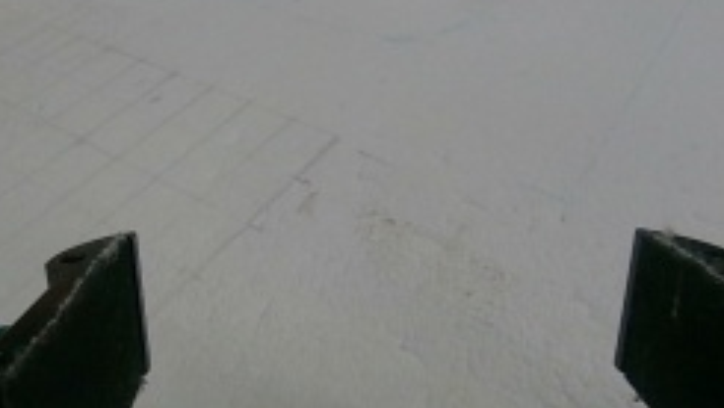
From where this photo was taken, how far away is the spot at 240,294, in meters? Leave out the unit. 0.172
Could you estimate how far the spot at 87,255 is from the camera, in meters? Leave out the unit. 0.084
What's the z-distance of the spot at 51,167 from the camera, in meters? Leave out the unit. 0.213
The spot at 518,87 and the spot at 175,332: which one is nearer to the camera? spot at 175,332
